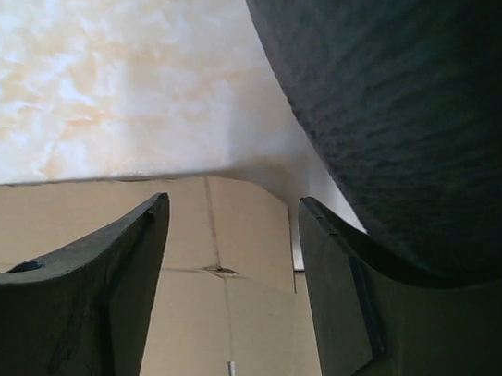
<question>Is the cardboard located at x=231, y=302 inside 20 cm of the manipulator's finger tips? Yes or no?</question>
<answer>yes</answer>
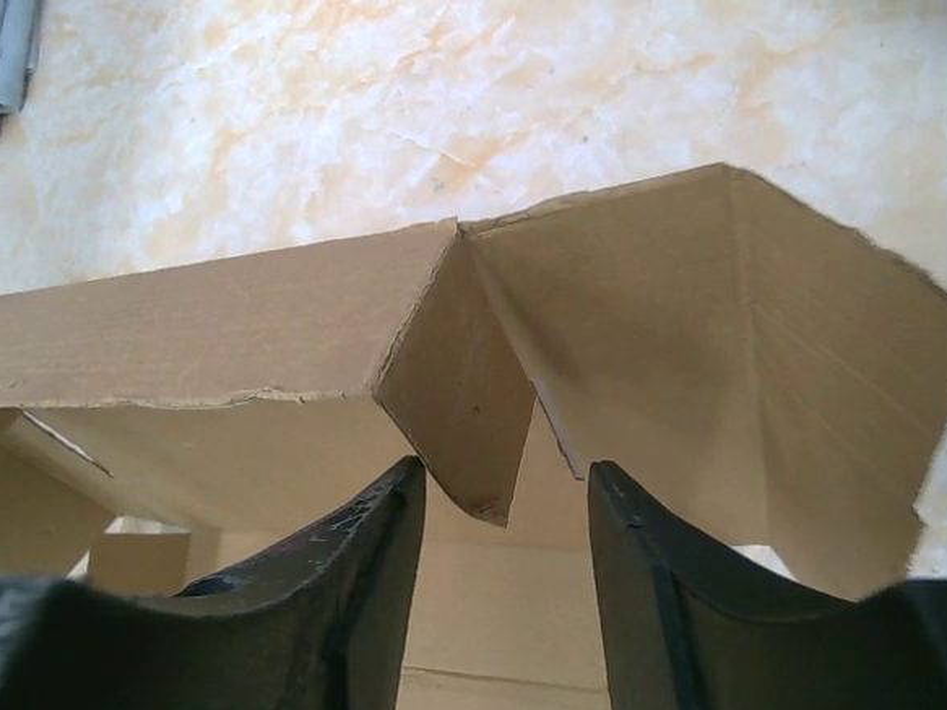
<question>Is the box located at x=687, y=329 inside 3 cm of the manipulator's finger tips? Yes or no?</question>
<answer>no</answer>
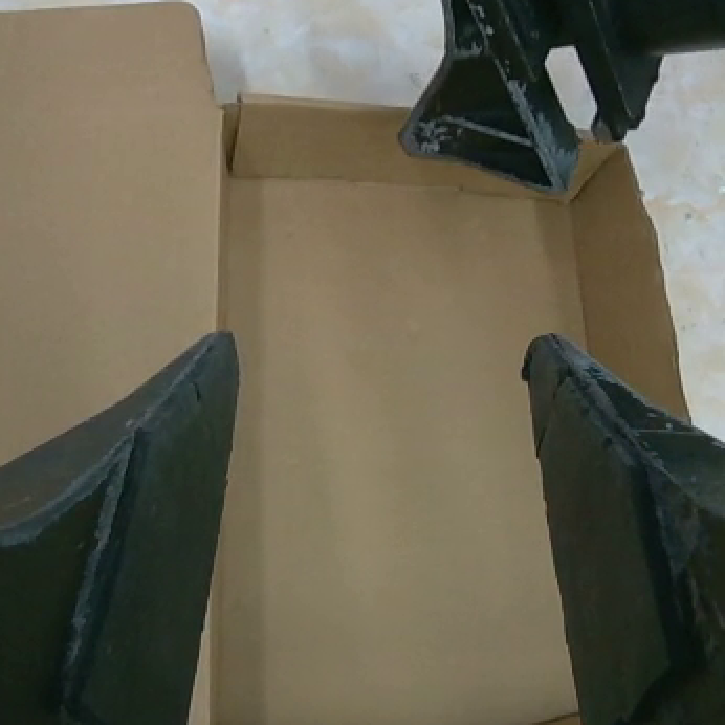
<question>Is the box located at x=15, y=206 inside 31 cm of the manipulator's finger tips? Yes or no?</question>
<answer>yes</answer>
